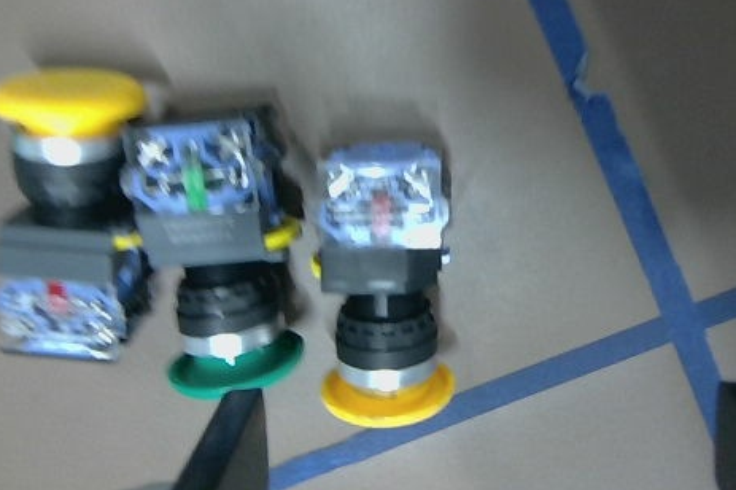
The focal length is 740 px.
Input: State the up/down offset of the yellow button @ [67, 102] from the gripper's pointing line in the gripper's own frame.
Output: up 2.5 in
Input: Align with the yellow button @ [67, 102]: left or right?
Output: left
Input: How far ahead, along the approach direction, is the yellow button @ [67, 102] from the gripper fingers?
Output: 1.4 in
